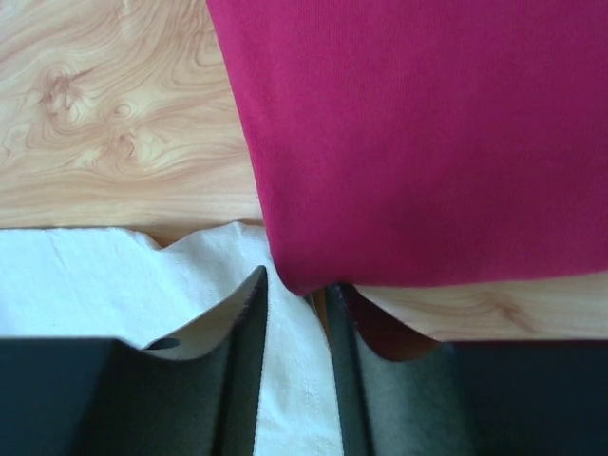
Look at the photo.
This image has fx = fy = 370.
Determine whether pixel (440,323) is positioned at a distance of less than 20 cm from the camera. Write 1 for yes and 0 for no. 1
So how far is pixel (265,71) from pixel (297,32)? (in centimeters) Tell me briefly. That's roughly 1.6 cm.
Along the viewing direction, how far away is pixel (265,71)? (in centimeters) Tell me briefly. Looks like 11.9 cm.
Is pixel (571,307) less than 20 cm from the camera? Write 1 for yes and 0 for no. 1
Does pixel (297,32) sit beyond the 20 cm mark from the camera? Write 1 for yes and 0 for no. 0
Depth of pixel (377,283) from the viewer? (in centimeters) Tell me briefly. Its depth is about 13.1 cm.
